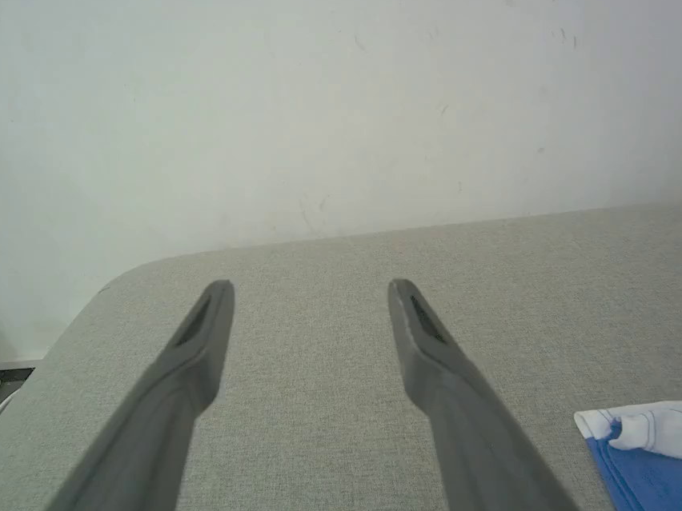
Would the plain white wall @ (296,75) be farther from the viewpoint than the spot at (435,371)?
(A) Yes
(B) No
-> (A)
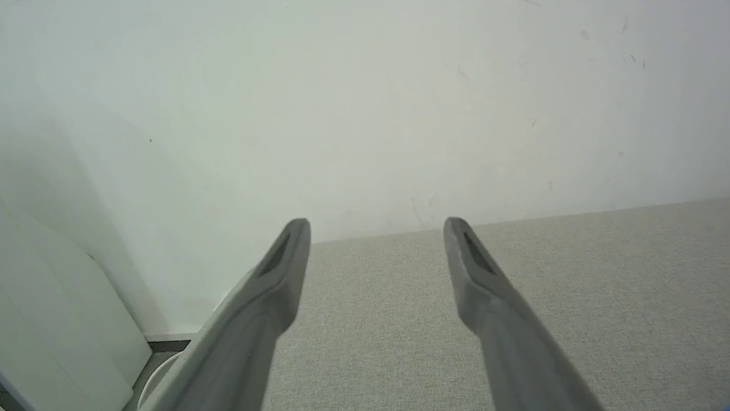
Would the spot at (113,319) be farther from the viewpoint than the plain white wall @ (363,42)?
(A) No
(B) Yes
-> (B)
